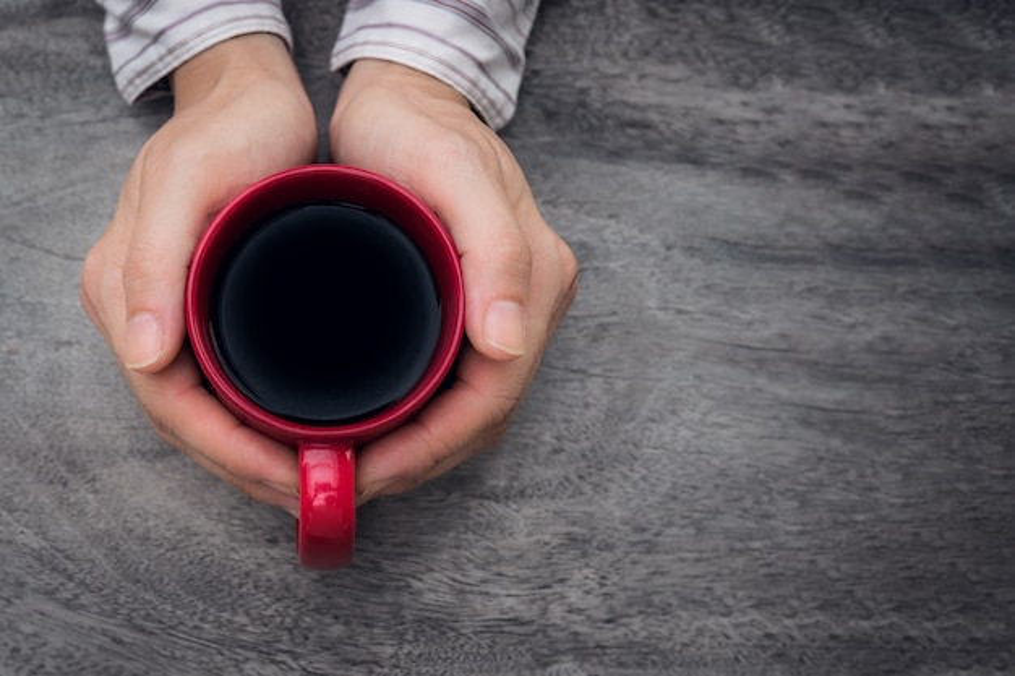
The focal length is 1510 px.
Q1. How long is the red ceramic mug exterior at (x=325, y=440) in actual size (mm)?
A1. 119

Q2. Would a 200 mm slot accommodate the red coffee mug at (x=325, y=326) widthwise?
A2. yes

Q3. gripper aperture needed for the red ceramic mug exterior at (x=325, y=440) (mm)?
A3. 80

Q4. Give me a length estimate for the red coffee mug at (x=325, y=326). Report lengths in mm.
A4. 127

